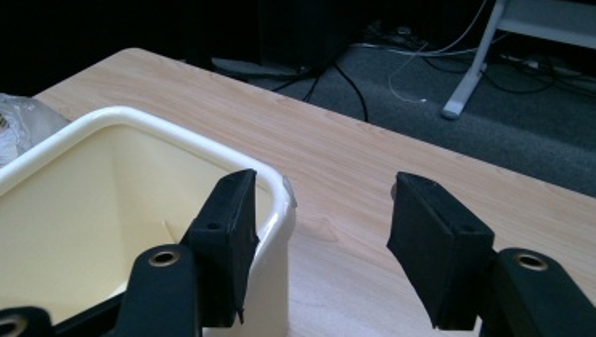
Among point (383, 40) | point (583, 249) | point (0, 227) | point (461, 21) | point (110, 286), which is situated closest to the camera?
point (0, 227)

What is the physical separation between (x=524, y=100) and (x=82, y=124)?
1.752 m

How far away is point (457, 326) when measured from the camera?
76 mm

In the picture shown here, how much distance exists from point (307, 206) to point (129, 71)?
1.295ft

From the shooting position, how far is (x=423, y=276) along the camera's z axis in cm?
8.3

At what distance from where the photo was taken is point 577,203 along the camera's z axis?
1.138 feet

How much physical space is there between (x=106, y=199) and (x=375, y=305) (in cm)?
22.1

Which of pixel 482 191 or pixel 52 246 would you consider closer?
pixel 52 246

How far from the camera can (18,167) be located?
19.5 cm

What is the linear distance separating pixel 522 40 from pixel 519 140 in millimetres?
717

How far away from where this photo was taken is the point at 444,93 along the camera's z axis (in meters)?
1.578

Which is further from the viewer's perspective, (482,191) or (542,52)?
(542,52)

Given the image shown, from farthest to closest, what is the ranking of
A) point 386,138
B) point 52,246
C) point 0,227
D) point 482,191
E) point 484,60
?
point 484,60, point 386,138, point 482,191, point 52,246, point 0,227

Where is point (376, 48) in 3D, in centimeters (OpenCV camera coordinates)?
(42.3, -64.4, 189.2)

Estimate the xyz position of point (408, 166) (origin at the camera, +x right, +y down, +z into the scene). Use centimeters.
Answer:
(12.3, -0.3, 38.9)

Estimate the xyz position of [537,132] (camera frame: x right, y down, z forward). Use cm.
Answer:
(94.3, -14.2, 137.7)

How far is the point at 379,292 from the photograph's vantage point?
287 mm

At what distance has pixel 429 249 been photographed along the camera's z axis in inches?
3.12

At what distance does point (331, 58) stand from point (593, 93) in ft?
3.854

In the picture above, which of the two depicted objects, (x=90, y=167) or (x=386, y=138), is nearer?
(x=90, y=167)

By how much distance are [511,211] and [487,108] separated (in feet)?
4.374

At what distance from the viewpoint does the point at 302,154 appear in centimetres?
40.8

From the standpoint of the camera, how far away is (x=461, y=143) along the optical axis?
4.400 feet
